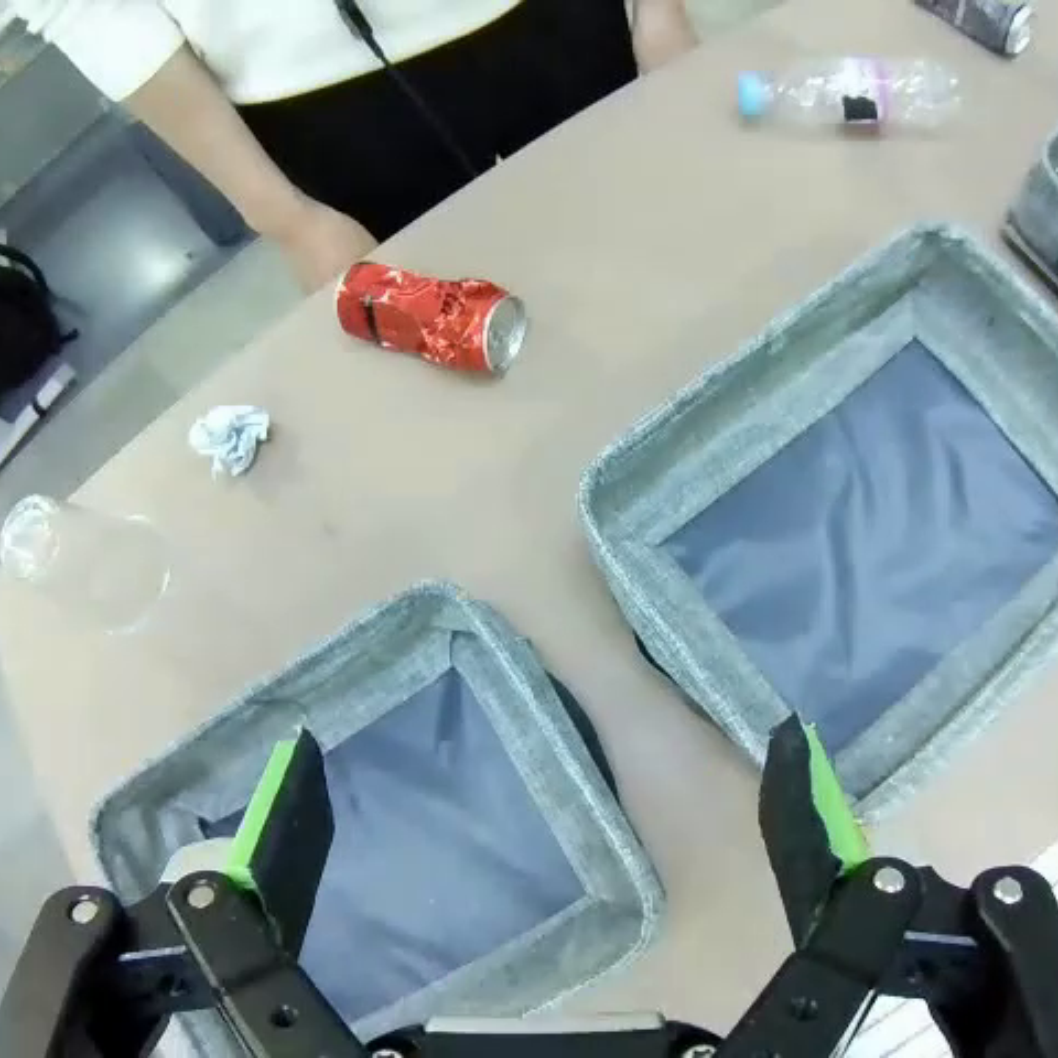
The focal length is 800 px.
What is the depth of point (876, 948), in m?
0.078
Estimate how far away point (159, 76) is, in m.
0.495
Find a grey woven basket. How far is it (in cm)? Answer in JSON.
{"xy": [915, 479], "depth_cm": 42.6}
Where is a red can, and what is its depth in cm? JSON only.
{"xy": [463, 325], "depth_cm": 48.8}
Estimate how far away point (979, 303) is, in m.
0.408
